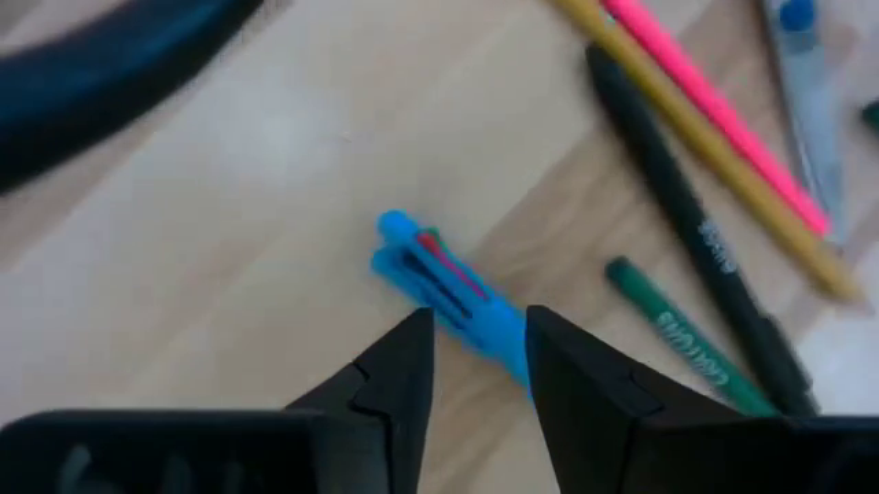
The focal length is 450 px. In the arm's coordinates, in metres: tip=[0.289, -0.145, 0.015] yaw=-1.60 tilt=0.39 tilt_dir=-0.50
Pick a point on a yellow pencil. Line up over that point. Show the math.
Yellow pencil: at (798, 240)
Spot straight below the gripper: (468, 319)
Gap right in the image ≈ 0.111 m
Gap up in the image ≈ 0.021 m
Image right, in the arm's axes = (cos(yaw), sin(yaw)) = (cos(-1.60), sin(-1.60)) = (-0.029, -1.000)
Image up, in the arm's axes = (-sin(yaw), cos(yaw)) = (1.000, -0.029)
Move = gap right * image right + gap up * image up = 0.111 * (-0.029, -1.000) + 0.021 * (1.000, -0.029) = (0.018, -0.112) m
Target = tip + move = (0.289, -0.145) + (0.018, -0.112) = (0.307, -0.257) m
Distance to move = sqrt(0.018^2 + (-0.112)^2) = 0.113 m
Already lined up (within 0.02 m)? 0.113 >= 0.02, so no
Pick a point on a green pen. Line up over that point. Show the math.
Green pen: at (679, 331)
Spot straight below the gripper: (468, 319)
Gap right in the image ≈ 0.067 m
Gap up in the image ≈ -0.006 m
Image right, in the arm's axes = (cos(yaw), sin(yaw)) = (cos(-1.60), sin(-1.60)) = (-0.029, -1.000)
Image up, in the arm's axes = (-sin(yaw), cos(yaw)) = (1.000, -0.029)
Move = gap right * image right + gap up * image up = 0.067 * (-0.029, -1.000) + (-0.006) * (1.000, -0.029) = (-0.008, -0.067) m
Target = tip + move = (0.289, -0.145) + (-0.008, -0.067) = (0.281, -0.212) m
Distance to move = sqrt((-0.008)^2 + (-0.067)^2) = 0.067 m
Already lined up (within 0.02 m)? 0.067 >= 0.02, so no
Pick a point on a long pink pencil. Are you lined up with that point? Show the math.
Long pink pencil: at (636, 19)
Spot straight below the gripper: (468, 319)
Gap right in the image ≈ 0.052 m
Gap up in the image ≈ 0.088 m
Image right, in the arm's axes = (cos(yaw), sin(yaw)) = (cos(-1.60), sin(-1.60)) = (-0.029, -1.000)
Image up, in the arm's axes = (-sin(yaw), cos(yaw)) = (1.000, -0.029)
Move = gap right * image right + gap up * image up = 0.052 * (-0.029, -1.000) + 0.088 * (1.000, -0.029) = (0.086, -0.055) m
Target = tip + move = (0.289, -0.145) + (0.086, -0.055) = (0.375, -0.200) m
Distance to move = sqrt(0.086^2 + (-0.055)^2) = 0.102 m
Lined up (within 0.02 m)? 0.102 >= 0.02, so no
